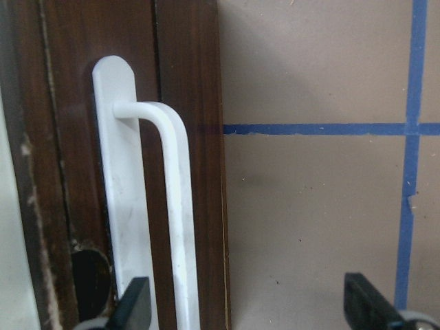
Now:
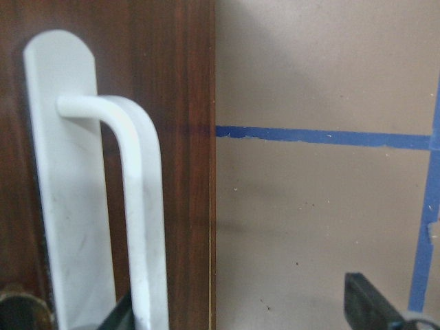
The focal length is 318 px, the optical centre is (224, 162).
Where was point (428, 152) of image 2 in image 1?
[404, 137]
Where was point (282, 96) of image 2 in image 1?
[280, 97]
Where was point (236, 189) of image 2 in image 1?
[243, 179]
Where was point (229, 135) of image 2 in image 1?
[235, 132]
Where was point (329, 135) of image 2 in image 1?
[322, 128]
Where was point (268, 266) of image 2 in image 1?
[275, 245]
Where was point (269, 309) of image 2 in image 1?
[277, 283]
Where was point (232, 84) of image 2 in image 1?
[236, 89]
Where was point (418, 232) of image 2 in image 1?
[400, 205]
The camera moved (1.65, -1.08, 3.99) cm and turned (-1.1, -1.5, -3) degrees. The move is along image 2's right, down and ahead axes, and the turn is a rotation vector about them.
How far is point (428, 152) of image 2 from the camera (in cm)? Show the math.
In image 1: (404, 137)
Lens distortion: small
Corrected for the turn = (404, 137) rotated by (1.1, 1.5, 3) degrees = (417, 140)
Shift in y = 140 − 152 = -12 px
Pixels from centre = 140 − 162 = -22 px
Depth = (focal length × move down − pixels from centre × move ahead) ÷ shift = (318 × (-1.08) − (-22) × 3.99) ÷ (-12) = (-343.44 − (-87.78)) ÷ (-12) = -255.66 ÷ (-12) = 21.3 cm
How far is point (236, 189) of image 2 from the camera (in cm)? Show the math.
In image 1: (243, 179)
Lens distortion: small
Corrected for the turn = (243, 179) rotated by (1.1, 1.5, 3) degrees = (251, 174)
Shift in x = 251 − 236 = 15 px
Pixels from centre = 251 − 224 = 27 px
Depth = (focal length × move right − pixels from centre × move ahead) ÷ shift = (318 × 1.65 − 27 × 3.99) ÷ 15 = (524.7 − 107.73) ÷ 15 = 416.97 ÷ 15 = 27.8 cm
